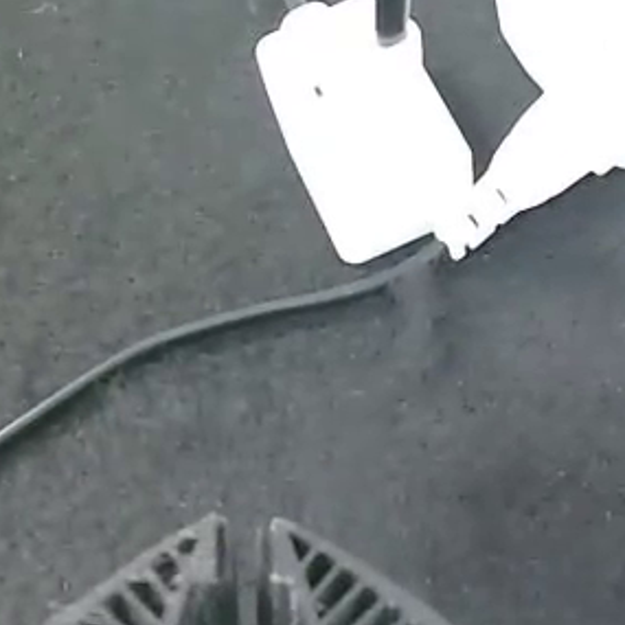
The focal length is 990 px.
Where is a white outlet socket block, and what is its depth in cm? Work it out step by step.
Location: (382, 154)
Edges: (315, 2), (417, 238)
Size in pixels = sqrt((417 - 315)**2 + (238 - 2)**2) = 257 px
Actual size ~ 5.3 cm
Depth = focal length * actual size / size in pixels = 990 * 5.3 / 257 = 20.4 cm
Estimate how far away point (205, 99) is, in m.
0.224
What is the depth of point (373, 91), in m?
0.186
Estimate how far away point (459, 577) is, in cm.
17.4
